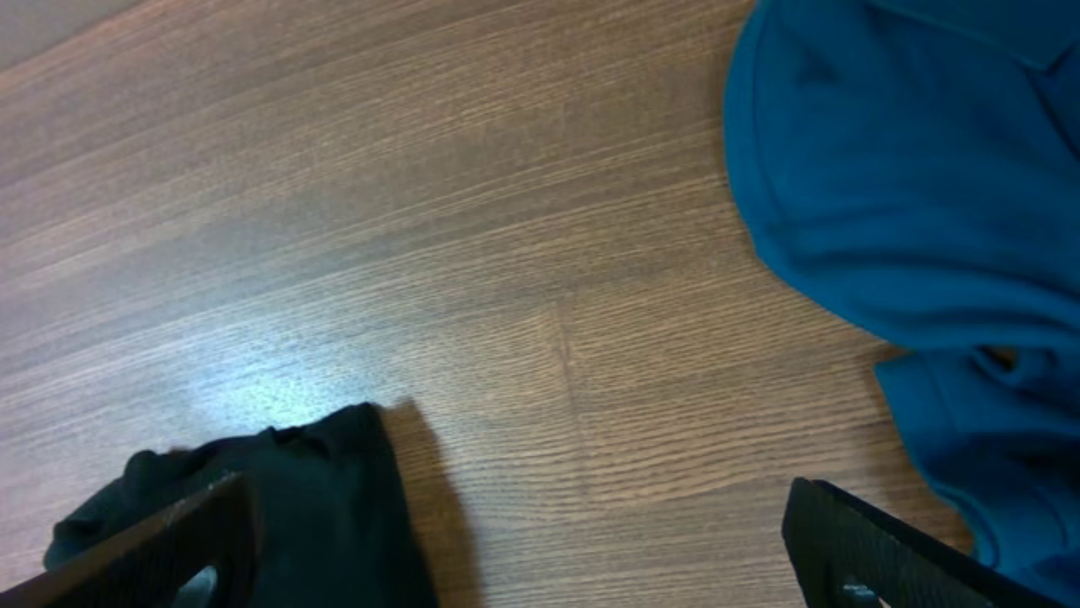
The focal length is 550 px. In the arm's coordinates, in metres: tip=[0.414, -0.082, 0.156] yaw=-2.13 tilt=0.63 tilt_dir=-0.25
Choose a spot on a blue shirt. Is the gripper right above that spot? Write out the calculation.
Blue shirt: at (901, 100)
Where the gripper would land: (614, 435)
Offset right in the image ≈ 0.125 m
Offset up in the image ≈ 0.141 m
Image right, in the arm's axes = (cos(yaw), sin(yaw)) = (cos(-2.13), sin(-2.13)) = (-0.531, -0.848)
Image up, in the arm's axes = (-sin(yaw), cos(yaw)) = (0.848, -0.531)
Move = offset right × image right + offset up × image up = 0.125 × (-0.531, -0.848) + 0.141 × (0.848, -0.531) = (0.053, -0.181) m
Target = tip + move = (0.414, -0.082) + (0.053, -0.181) = (0.467, -0.263) m
Length of the move = √(0.053² + (-0.181)²) = 0.189 m
Lined up (within 0.02 m)? 0.189 ≥ 0.02, so no
